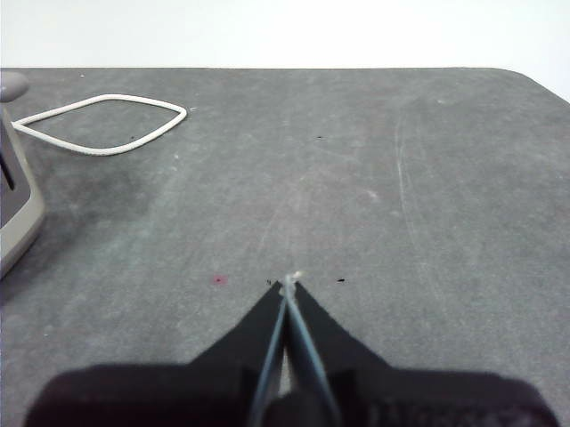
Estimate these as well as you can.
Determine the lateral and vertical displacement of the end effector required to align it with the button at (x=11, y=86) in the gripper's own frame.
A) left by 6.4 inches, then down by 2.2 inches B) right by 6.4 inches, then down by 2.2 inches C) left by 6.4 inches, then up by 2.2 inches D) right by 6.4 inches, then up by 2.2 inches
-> C) left by 6.4 inches, then up by 2.2 inches
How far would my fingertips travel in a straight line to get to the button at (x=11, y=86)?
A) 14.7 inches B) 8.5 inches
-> B) 8.5 inches
